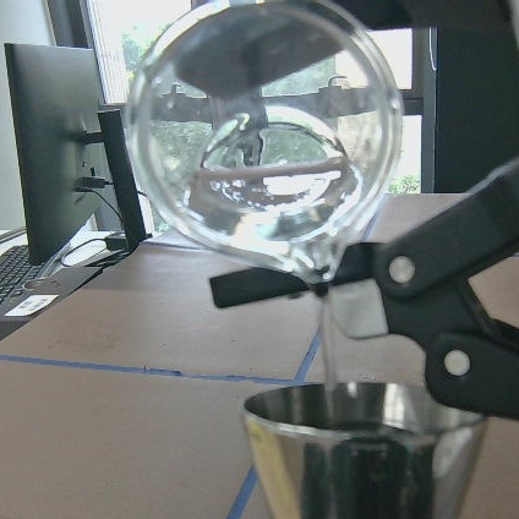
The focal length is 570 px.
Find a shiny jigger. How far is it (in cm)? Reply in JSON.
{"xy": [365, 464], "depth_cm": 12.9}
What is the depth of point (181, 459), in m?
0.49
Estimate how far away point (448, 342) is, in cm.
11.2
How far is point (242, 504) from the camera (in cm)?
43.8
